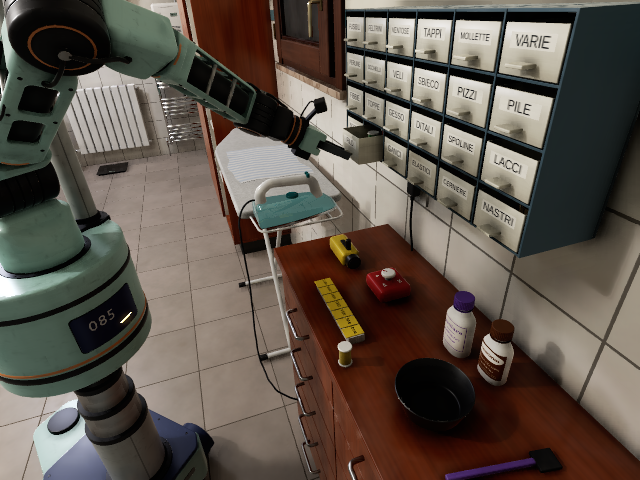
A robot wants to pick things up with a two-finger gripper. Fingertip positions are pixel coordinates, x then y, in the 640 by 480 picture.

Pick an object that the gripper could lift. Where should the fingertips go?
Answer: [[333, 357], [356, 357]]

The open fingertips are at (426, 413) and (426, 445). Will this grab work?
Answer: Yes

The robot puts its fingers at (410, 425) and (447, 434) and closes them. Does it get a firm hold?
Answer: No

